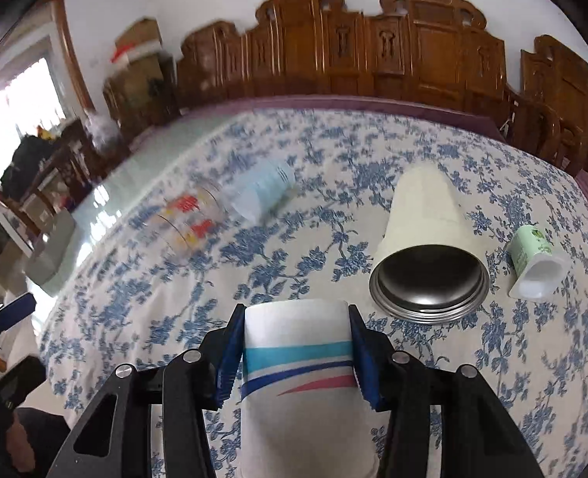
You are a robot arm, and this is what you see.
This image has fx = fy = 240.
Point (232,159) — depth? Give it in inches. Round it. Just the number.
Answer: 17
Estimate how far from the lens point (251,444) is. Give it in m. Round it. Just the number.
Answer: 0.07
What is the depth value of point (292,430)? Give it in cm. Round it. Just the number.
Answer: 7
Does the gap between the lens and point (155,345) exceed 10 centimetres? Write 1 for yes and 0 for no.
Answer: 1
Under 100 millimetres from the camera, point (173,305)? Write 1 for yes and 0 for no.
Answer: 0
